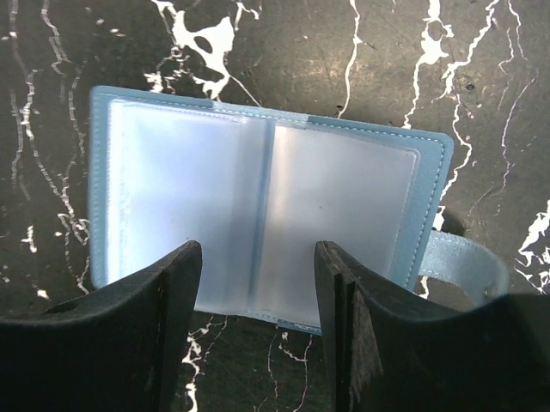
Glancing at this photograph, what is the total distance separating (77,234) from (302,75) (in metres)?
0.145

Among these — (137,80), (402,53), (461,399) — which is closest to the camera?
(461,399)

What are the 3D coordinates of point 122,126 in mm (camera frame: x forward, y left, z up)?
(147, 67, 36)

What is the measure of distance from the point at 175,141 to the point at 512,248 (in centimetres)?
15.2

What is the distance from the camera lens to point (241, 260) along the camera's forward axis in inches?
6.37

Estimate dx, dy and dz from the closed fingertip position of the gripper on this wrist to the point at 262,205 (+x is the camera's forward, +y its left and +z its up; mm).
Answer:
(2, -2, 18)

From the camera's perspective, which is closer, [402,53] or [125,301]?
[125,301]

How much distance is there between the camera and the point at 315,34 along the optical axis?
136 mm

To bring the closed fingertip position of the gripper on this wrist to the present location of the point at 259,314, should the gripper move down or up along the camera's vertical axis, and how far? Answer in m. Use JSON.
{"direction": "down", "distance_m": 0.037}

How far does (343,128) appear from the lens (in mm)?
133

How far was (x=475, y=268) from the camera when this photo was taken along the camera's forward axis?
0.138m

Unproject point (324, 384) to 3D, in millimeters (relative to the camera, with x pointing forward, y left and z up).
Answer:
(178, -26, -93)

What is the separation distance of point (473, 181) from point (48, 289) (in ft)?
0.759

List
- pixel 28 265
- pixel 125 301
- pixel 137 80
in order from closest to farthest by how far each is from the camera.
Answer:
pixel 125 301 < pixel 137 80 < pixel 28 265

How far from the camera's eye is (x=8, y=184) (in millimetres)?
183

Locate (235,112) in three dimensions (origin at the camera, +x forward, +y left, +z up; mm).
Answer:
(143, 17, 41)

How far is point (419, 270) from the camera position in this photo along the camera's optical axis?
0.145 metres

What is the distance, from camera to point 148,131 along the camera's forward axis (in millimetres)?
147

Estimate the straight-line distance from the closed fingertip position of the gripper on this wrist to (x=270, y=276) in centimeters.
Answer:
2.1

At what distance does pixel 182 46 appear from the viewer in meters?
0.147

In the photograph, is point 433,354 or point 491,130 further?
point 491,130

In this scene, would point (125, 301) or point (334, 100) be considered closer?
point (125, 301)

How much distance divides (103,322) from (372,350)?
0.180 feet

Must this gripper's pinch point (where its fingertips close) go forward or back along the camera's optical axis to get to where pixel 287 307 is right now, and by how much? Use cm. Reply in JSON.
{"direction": "forward", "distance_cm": 1.8}

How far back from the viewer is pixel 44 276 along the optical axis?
0.195 meters

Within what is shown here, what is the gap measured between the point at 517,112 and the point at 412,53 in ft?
0.153

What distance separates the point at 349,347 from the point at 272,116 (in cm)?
9.3
